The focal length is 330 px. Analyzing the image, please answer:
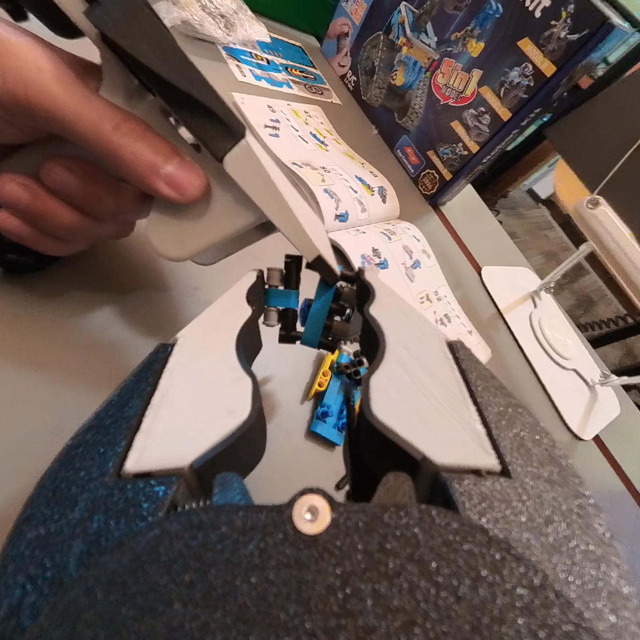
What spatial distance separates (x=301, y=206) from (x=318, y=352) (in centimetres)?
13.1

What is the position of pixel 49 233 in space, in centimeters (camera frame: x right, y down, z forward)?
(-11.7, -3.8, 13.8)

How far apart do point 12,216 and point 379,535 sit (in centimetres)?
17.6

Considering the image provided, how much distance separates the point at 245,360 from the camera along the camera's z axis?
9.3 cm

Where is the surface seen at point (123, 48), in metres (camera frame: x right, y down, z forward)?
(-0.061, -0.084, 0.096)

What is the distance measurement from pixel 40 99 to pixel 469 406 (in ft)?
0.519

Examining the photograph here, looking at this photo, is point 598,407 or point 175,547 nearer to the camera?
point 175,547

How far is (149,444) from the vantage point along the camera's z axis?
0.219 ft

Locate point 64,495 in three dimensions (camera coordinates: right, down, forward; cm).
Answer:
(-4.5, 3.1, 5.9)

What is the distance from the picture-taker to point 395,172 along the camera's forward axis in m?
0.438

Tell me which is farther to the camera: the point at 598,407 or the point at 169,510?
the point at 598,407

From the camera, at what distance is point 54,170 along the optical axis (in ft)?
0.403

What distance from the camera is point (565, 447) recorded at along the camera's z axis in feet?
1.121

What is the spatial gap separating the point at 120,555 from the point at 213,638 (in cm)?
1.8

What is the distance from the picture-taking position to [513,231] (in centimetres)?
256.4

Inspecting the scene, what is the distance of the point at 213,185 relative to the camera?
4.87 inches

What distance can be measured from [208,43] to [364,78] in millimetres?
221

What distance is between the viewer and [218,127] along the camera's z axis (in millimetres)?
108

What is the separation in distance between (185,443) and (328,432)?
14.9cm

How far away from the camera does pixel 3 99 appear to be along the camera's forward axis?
102 mm
